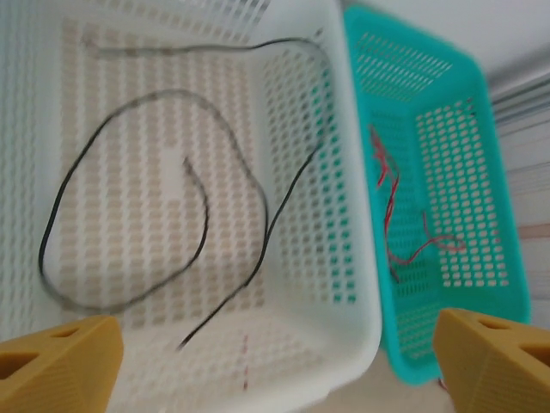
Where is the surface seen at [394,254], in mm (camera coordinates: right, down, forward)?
(161, 65, 439)

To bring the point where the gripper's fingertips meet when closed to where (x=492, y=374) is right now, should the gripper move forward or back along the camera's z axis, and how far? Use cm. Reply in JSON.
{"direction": "back", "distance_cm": 2.3}

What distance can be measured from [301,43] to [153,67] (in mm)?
142

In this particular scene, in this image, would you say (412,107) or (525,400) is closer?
(525,400)

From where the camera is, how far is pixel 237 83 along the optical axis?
35.2 cm

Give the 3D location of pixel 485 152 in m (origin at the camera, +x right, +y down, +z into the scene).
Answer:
(0.281, -0.068, 0.437)

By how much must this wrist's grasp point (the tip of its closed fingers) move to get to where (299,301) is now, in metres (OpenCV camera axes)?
(0.025, 0.056, 0.216)

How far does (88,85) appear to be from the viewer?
0.273m

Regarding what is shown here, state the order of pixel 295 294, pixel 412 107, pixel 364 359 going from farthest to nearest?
pixel 412 107 > pixel 295 294 > pixel 364 359

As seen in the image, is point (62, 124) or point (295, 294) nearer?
point (62, 124)

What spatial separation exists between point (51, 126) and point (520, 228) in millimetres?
748

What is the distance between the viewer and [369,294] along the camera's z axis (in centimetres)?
26.5

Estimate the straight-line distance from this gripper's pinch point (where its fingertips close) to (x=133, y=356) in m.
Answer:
0.188

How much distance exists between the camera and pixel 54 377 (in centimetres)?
6.8

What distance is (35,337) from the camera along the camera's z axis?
0.078 meters

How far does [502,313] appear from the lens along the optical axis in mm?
410

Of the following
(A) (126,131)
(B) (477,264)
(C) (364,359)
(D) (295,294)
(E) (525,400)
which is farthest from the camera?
(B) (477,264)

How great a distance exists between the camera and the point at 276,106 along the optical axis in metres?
0.344

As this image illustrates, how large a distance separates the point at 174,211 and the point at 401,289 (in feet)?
1.019

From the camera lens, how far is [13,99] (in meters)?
0.204

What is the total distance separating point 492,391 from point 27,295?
0.802 ft

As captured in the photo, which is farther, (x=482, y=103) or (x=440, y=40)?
(x=482, y=103)

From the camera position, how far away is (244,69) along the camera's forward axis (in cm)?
35.9

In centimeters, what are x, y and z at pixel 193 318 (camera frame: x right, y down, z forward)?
(-6.6, 9.8, 28.6)

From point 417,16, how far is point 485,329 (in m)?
0.546

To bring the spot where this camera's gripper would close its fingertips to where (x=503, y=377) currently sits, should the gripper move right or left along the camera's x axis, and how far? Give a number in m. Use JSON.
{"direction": "right", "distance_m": 0.046}

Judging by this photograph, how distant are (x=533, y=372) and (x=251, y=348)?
0.224 metres
